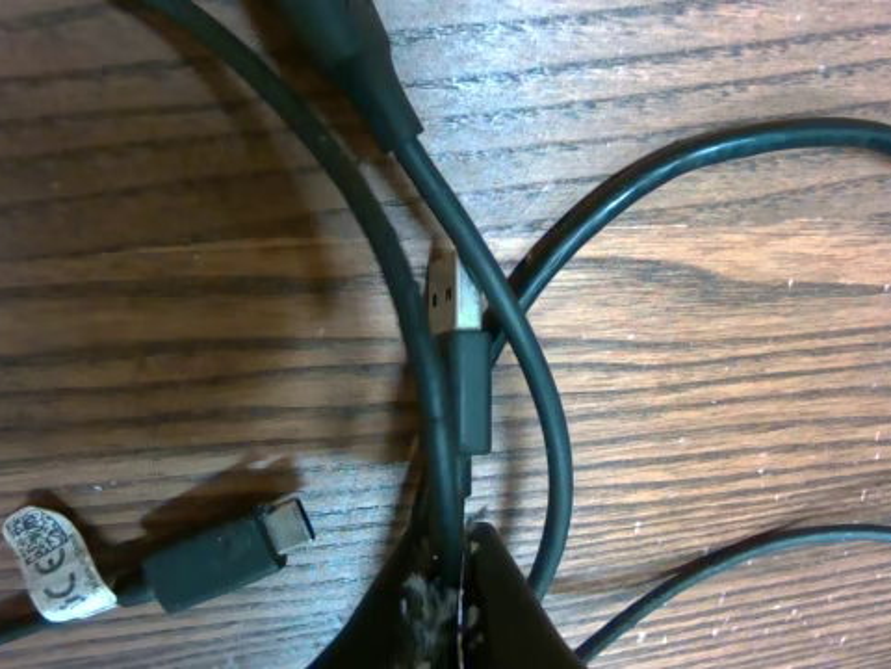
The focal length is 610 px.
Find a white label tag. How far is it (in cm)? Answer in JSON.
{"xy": [73, 595], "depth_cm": 9.5}
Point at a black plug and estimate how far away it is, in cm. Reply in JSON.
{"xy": [336, 36], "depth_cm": 7.9}
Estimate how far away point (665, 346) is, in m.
0.115
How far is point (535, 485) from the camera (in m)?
0.118
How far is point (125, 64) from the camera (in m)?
0.082
